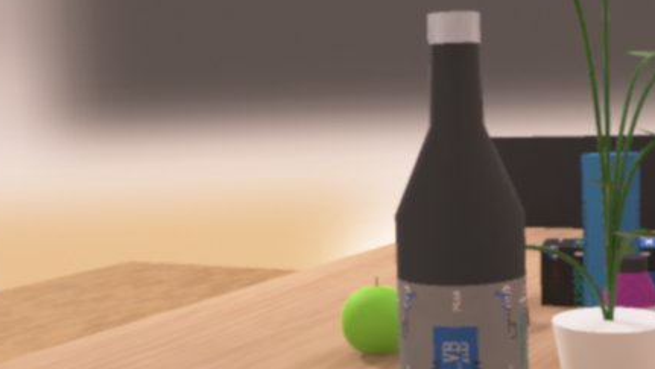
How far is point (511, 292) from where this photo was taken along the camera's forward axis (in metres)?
0.560

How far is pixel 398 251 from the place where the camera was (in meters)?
0.579

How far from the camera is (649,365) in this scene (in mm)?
728

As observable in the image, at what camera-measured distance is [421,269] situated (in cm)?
56.1

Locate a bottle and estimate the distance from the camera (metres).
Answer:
(462, 315), 0.553 metres

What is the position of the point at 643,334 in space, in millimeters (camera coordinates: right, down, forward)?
(229, 110, 718)

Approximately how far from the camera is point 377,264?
1.562 meters

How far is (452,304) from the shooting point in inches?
21.78

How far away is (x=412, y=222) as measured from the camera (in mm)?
562

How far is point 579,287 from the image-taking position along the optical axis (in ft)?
3.876
